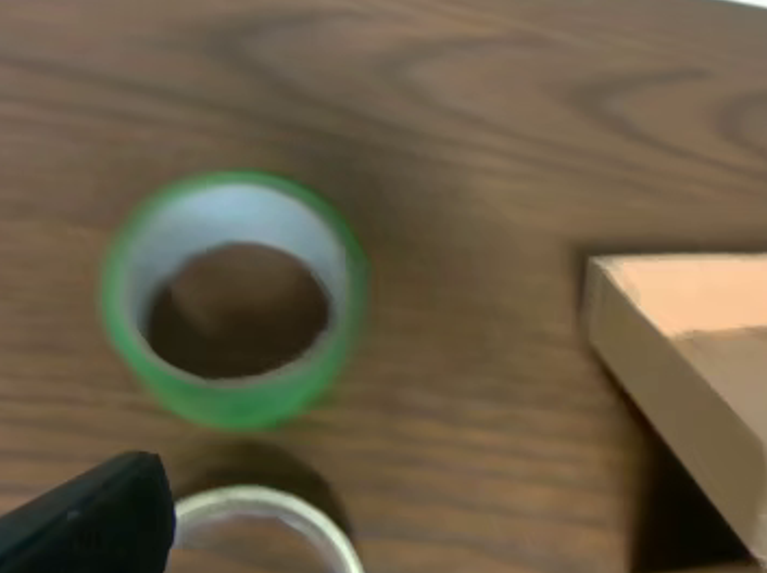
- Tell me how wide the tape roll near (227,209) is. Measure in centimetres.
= 9.1
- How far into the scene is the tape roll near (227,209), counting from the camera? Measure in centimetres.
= 28.5
